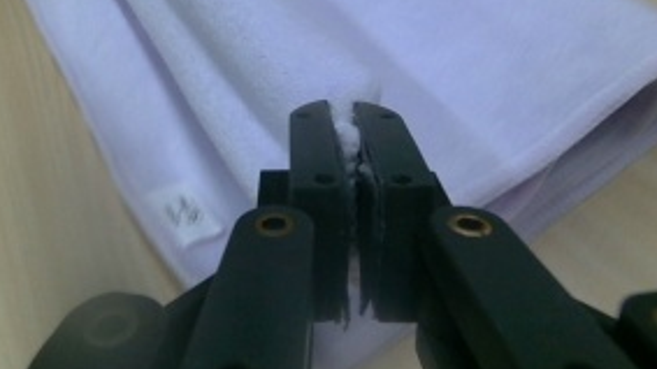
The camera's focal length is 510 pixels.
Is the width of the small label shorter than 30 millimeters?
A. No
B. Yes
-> B.
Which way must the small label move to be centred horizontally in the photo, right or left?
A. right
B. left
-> A.
